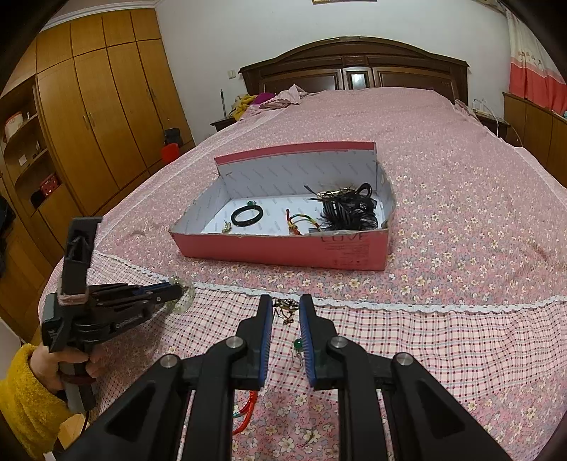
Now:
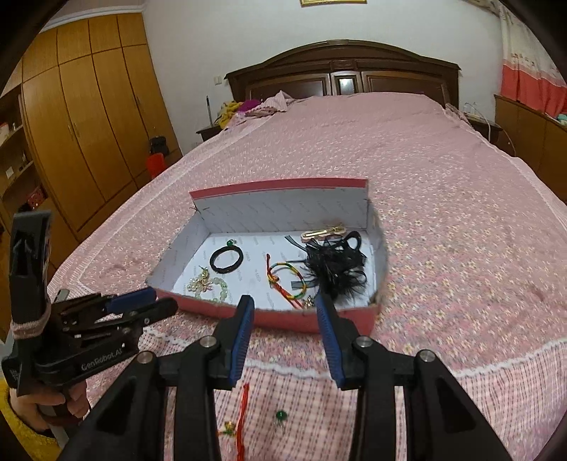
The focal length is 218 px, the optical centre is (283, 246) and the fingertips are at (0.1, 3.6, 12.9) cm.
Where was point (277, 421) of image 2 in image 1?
[295, 351]
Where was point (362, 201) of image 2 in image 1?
[371, 163]
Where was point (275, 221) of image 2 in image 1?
[293, 184]
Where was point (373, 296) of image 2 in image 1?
[384, 223]
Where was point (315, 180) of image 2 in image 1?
[330, 144]
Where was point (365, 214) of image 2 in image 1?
[374, 174]
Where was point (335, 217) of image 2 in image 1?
[347, 178]
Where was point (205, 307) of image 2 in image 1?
[227, 244]
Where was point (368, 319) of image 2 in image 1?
[381, 246]
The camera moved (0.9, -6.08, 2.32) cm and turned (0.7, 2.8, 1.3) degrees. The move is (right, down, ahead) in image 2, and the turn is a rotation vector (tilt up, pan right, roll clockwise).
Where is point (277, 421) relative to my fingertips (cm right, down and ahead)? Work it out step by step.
In image 1: (295, 351)
Lens distortion: too large to triangulate
Estimated depth ≈ 14.1 cm
Right of the camera ≈ -0.5 cm
Down from the camera ≈ 14.9 cm
From the fingertips = (right, down, depth) − fingertips = (-0.5, 14.9, 14.1) − (0.1, 3.6, 12.9) = (-0.6, 11.3, 1.2) cm
Between the fingers? no
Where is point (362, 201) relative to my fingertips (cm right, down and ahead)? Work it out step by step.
In image 1: (371, 163)
Lens distortion: too large to triangulate
Estimated depth ≈ 26.2 cm
Right of the camera ≈ 10.1 cm
Down from the camera ≈ -5.7 cm
From the fingertips = (right, down, depth) − fingertips = (10.1, -5.7, 26.2) − (0.1, 3.6, 12.9) = (10.0, -9.3, 13.3) cm
Between the fingers? no
